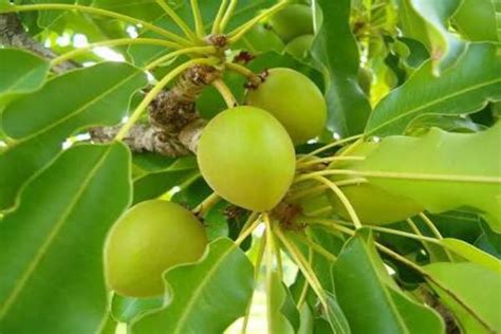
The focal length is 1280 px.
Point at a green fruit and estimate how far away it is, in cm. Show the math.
Position in the image: (247, 158)
Edges: (220, 113), (275, 205)
Span in the image = sqrt((275 - 220)**2 + (205 - 113)**2) = 107 px
Real span ~ 4.4 cm
Depth = focal length * real span / span in the image = 1280 * 4.4 / 107 = 52.6 cm
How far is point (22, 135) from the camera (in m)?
0.534
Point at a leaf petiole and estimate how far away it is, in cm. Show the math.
Position in the image: (113, 44)
Edges: (52, 59), (182, 45)
Span in the image = sqrt((182 - 52)**2 + (59 - 45)**2) = 131 px
Real span ~ 5.7 cm
Depth = focal length * real span / span in the image = 1280 * 5.7 / 131 = 55.7 cm
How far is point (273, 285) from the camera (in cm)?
53.4
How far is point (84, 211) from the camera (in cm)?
50.8
